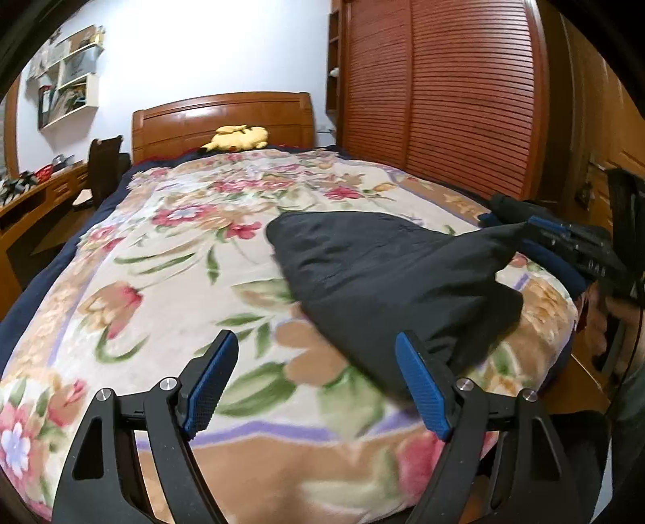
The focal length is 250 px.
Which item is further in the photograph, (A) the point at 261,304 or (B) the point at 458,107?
(B) the point at 458,107

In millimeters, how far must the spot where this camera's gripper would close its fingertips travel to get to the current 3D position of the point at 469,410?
88

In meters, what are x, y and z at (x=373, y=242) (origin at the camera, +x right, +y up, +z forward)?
(0.078, 0.037, 0.325)

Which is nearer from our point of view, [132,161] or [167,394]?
[167,394]

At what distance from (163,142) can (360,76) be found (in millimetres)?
1409

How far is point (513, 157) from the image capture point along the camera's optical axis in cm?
57.0

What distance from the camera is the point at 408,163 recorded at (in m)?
1.078

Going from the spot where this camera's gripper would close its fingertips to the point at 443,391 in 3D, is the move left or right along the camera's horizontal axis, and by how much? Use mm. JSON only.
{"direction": "right", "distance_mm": 42}

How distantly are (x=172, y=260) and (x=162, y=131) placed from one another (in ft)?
5.120

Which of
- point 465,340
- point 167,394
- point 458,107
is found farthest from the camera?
point 458,107

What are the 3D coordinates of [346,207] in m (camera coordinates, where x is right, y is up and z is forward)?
(0.083, 0.174, 0.664)

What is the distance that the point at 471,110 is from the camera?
25.73 inches

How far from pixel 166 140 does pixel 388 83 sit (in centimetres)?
149.2

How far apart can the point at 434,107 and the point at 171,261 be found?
1116mm

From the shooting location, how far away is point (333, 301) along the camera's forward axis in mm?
275

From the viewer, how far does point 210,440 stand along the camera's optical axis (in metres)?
0.166

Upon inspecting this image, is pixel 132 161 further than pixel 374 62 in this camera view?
Yes

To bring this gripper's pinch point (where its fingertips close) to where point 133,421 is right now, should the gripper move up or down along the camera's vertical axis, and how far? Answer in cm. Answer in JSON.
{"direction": "down", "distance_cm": 1.8}

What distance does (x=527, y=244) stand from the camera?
0.414m

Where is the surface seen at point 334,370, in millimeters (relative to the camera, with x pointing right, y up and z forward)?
(20, -103, 244)

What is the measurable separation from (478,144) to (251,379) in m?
0.997

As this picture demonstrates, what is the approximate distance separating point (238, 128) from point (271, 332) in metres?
1.634

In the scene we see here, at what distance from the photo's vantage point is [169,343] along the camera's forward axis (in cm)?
26.2

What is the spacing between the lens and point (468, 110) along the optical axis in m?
0.663

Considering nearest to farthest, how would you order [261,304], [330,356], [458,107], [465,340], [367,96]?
[465,340] → [330,356] → [261,304] → [458,107] → [367,96]

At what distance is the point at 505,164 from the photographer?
0.611m

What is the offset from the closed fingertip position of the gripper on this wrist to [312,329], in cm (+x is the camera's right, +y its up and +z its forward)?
(-0.4, -3.6, 16.7)
